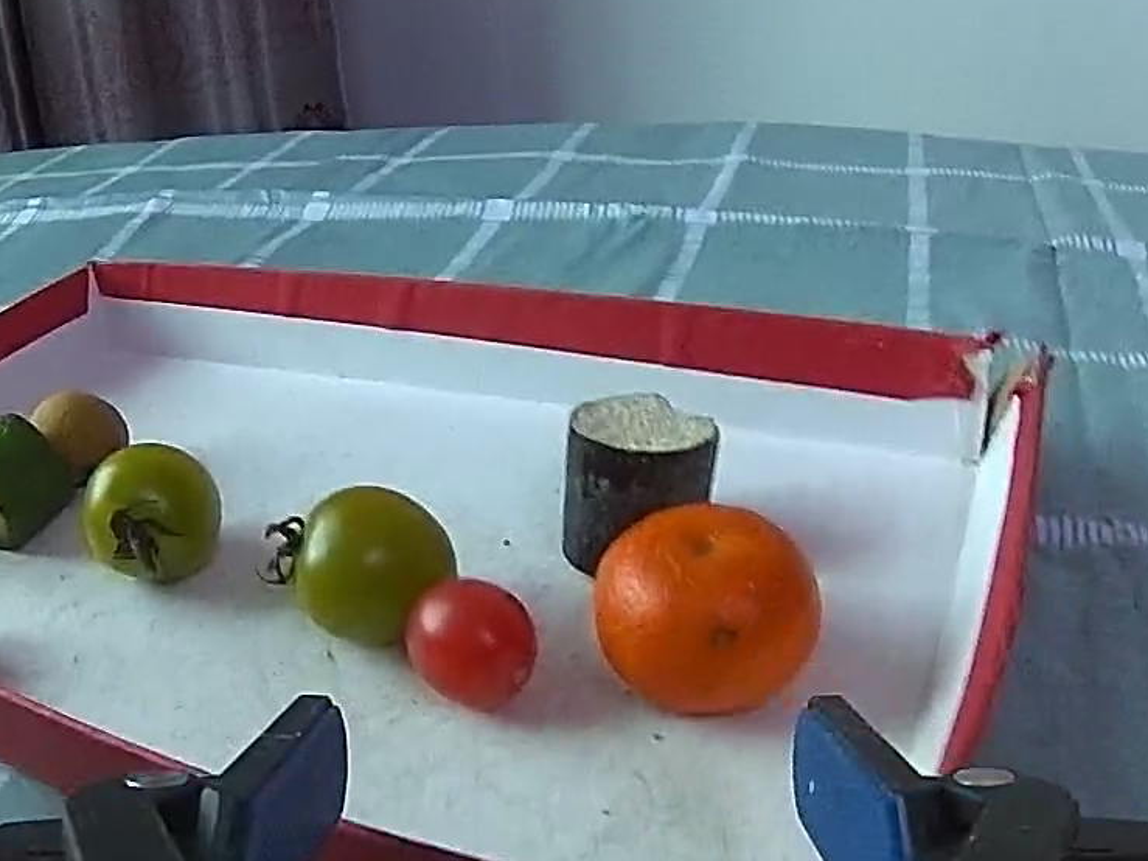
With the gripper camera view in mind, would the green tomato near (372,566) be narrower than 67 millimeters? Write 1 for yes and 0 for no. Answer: 1
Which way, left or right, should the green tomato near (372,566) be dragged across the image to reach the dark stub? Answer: Right
